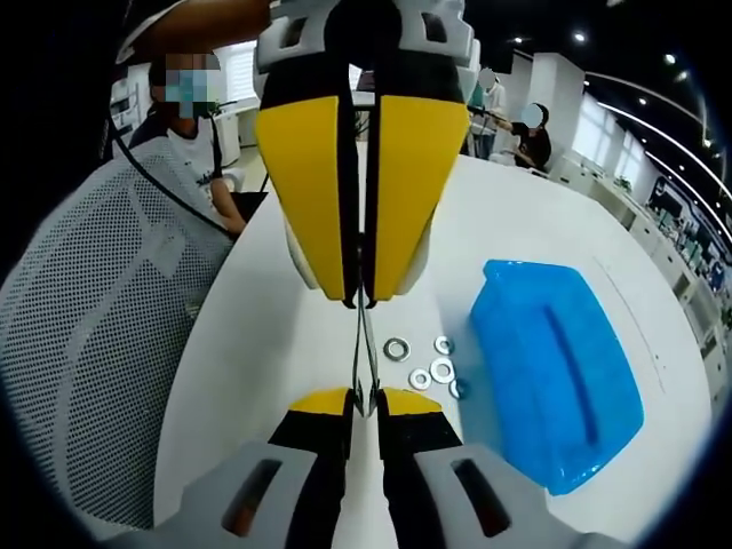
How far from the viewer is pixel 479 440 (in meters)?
0.119

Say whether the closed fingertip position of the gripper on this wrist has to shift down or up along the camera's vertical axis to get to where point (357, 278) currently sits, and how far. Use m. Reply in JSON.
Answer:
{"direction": "up", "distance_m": 0.062}

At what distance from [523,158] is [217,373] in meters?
2.454

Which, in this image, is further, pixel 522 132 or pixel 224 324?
pixel 522 132

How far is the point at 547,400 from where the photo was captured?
0.132m

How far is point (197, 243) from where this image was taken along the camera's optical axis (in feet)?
0.647

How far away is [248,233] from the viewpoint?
255 millimetres

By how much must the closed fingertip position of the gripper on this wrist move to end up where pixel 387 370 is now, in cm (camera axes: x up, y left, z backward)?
(0.1, -0.8, -3.0)

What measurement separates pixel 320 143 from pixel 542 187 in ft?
2.513

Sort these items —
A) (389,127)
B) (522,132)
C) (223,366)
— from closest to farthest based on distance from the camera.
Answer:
(389,127) → (223,366) → (522,132)

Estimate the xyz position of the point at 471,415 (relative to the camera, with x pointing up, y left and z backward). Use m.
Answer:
(-0.091, -0.069, -0.132)

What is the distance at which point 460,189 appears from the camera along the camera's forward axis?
0.399 meters

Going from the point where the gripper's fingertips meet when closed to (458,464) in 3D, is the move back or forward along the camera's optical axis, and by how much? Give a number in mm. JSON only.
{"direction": "back", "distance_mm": 76}

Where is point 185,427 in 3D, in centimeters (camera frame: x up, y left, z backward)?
(-9.9, 12.2, -10.3)

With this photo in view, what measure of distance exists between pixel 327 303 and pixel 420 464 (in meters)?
0.154

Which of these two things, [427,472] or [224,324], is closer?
[427,472]

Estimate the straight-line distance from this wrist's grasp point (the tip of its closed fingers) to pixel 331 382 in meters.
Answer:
0.036

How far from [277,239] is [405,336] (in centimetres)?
17.1

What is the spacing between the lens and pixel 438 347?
0.170 meters

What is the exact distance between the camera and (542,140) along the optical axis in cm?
145.2

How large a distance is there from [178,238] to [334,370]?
0.186 meters

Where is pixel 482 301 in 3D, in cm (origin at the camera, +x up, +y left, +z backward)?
(-1.7, -8.7, -17.1)

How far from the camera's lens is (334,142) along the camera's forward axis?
4.4 cm

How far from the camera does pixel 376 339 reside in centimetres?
17.3

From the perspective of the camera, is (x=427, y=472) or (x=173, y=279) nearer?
(x=427, y=472)

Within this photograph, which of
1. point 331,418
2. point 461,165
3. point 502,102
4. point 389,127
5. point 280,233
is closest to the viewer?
point 389,127

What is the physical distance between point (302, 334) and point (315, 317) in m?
0.018
